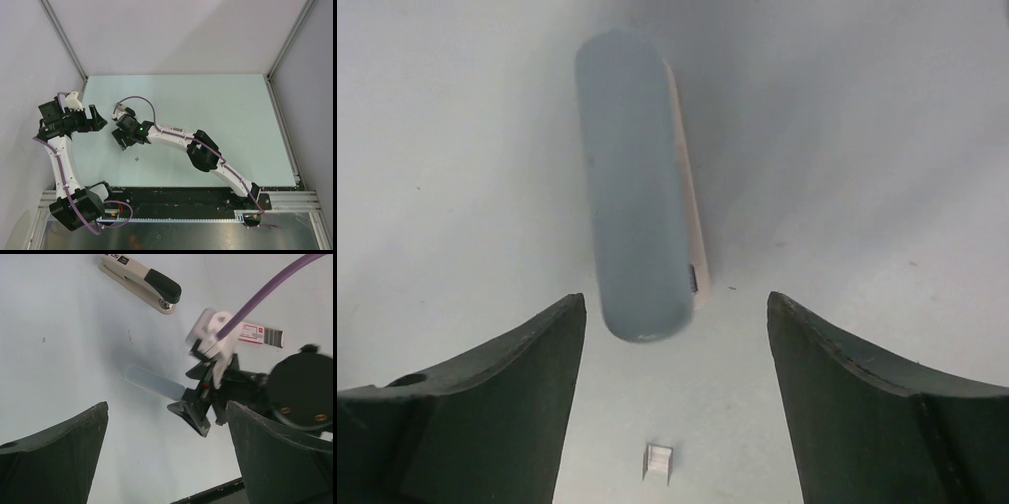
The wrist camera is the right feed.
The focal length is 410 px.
Lining my fingers up with the pale grey-blue bar located at x=637, y=241 takes a sideways move of 0.4 inches left.
The tiny grey staple strip located at x=657, y=460 lies roughly 3.7 inches from the fingertips.
The distance from the camera to the pale grey-blue bar located at x=637, y=241 comes out to 5.0 inches.
